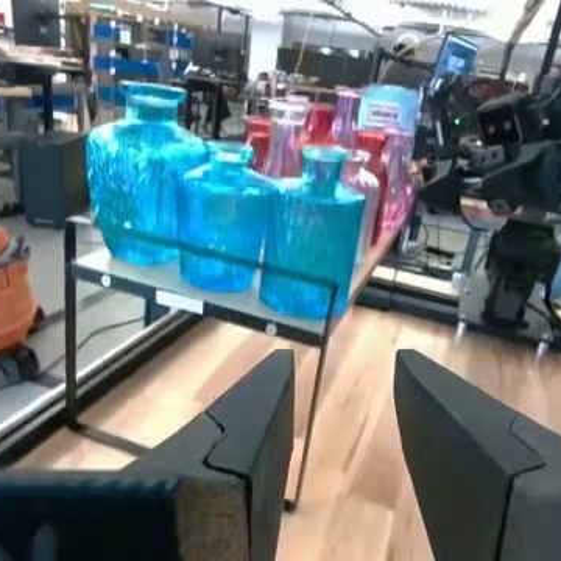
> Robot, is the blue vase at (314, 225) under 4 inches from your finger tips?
no
